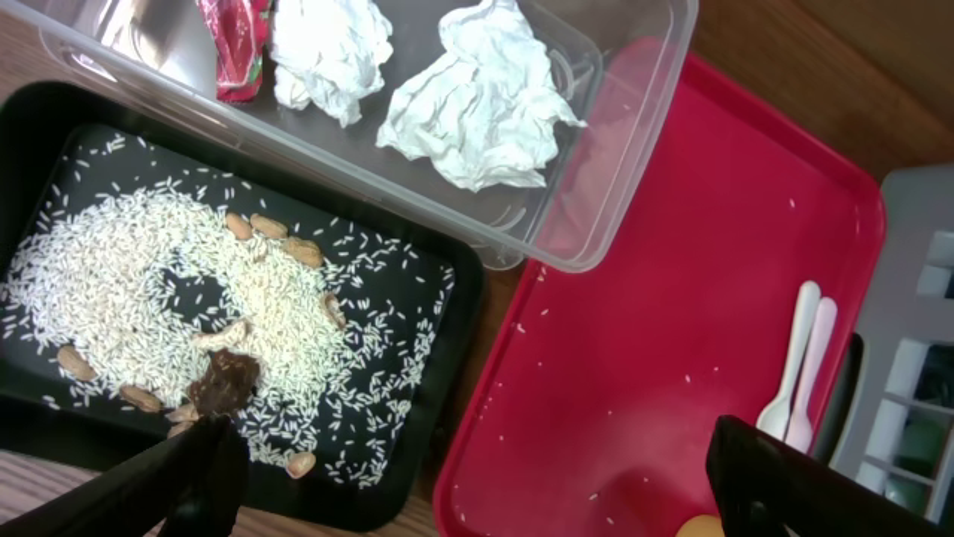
How far does the TCP still need to travel forward to reach the level of the white napkin at (330, 32)? around 26.7 cm
What lateral and vertical jog brings the TCP onto the line toward the white napkin at (330, 32)? left 9.3 cm / up 7.3 cm
Closer to the jaws, the red serving tray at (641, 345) or is it the white plastic fork at (772, 418)? the red serving tray
Tell me whether the jaws would still fall short of the red snack wrapper once pushed 10 cm along their axis. Yes or no? yes
How much do the fingers need to go left or right to get in line with the red snack wrapper? left 14.9 cm
From the end effector's own viewpoint, up or down to point at the red snack wrapper? up
